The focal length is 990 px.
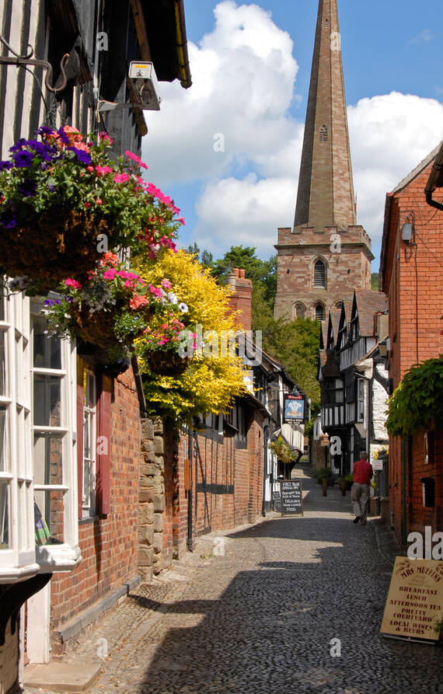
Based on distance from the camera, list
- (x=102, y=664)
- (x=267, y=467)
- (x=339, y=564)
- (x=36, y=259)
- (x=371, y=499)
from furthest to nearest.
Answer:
(x=267, y=467) → (x=371, y=499) → (x=339, y=564) → (x=102, y=664) → (x=36, y=259)

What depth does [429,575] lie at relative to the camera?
9.87 metres

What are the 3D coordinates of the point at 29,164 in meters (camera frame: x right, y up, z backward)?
(-0.85, 0.81, -4.40)

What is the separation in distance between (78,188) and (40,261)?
39 cm

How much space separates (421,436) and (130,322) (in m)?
11.5

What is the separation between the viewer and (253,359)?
33.1 metres

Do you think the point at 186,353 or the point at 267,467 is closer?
the point at 186,353

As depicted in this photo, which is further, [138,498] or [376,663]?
[138,498]

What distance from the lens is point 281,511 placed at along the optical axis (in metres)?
32.6

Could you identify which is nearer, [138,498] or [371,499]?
[138,498]

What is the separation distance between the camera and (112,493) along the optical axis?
1141 cm

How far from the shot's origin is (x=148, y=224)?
191 inches

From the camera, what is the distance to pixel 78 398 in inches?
351

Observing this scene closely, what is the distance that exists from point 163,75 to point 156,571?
789 centimetres

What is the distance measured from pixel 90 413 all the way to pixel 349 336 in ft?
155

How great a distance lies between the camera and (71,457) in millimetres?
6675

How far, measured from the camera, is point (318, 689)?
7.61m

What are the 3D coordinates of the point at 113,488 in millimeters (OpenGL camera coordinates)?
(-1265, -1651, -11454)

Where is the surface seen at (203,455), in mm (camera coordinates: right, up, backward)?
(-408, -2429, -21927)

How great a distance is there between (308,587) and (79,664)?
605 centimetres

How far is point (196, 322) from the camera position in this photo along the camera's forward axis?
15.5m

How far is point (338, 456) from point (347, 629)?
167 feet

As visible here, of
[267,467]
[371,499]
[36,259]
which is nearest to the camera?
[36,259]
